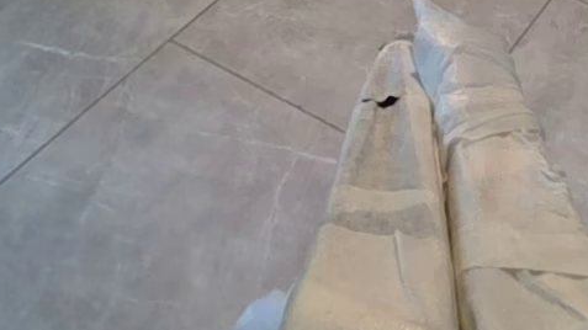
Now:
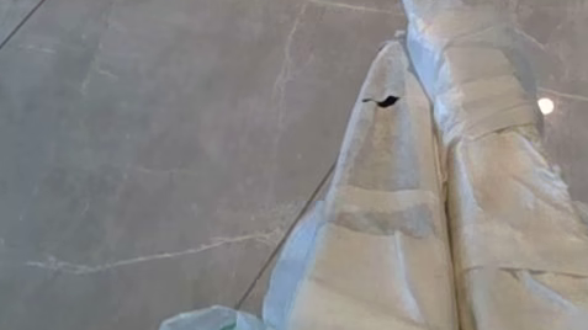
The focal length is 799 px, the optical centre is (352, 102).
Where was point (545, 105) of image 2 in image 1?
hidden
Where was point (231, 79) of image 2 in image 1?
[221, 219]
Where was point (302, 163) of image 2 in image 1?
hidden
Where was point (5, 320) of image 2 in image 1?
out of view
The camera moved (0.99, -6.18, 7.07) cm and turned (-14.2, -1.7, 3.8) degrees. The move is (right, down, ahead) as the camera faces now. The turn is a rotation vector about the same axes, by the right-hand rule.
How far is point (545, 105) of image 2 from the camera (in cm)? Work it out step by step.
Match in image 1: hidden, so can't triangulate
Depth by eye ≈ 82.5 cm
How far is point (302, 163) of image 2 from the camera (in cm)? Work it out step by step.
Match in image 1: hidden, so can't triangulate
Depth by eye ≈ 81.8 cm
